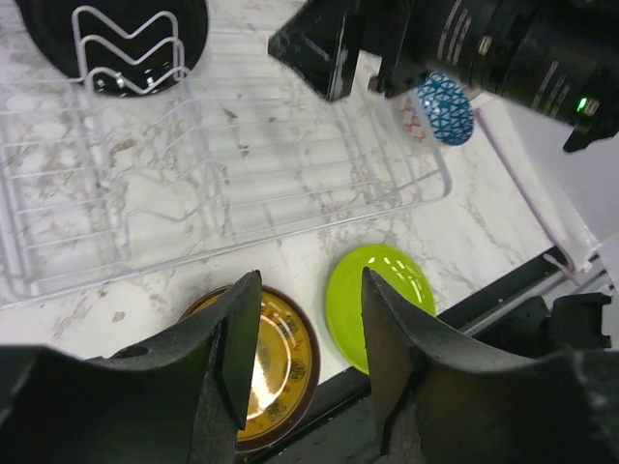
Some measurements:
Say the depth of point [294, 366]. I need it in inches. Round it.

15

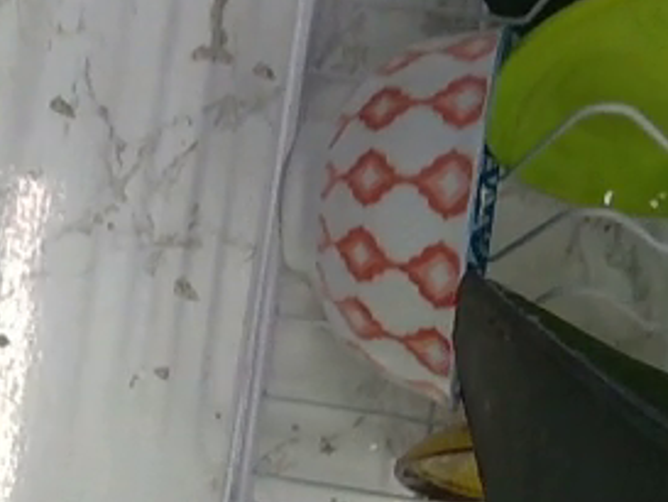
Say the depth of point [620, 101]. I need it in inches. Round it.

12

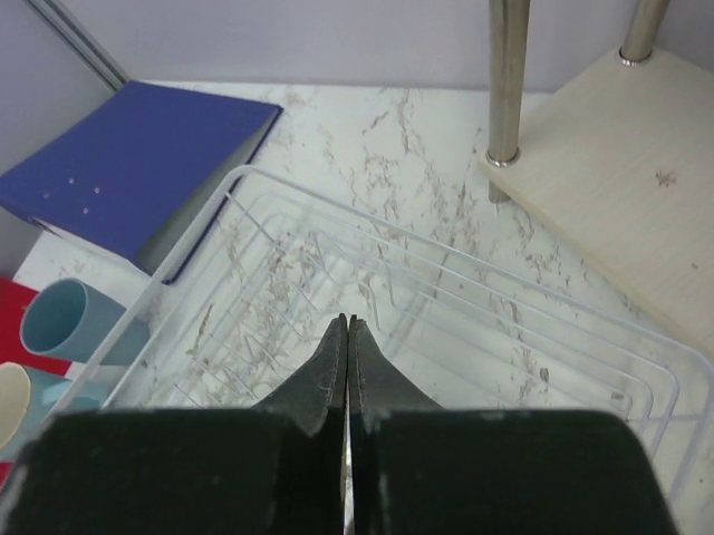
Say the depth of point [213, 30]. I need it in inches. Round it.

23

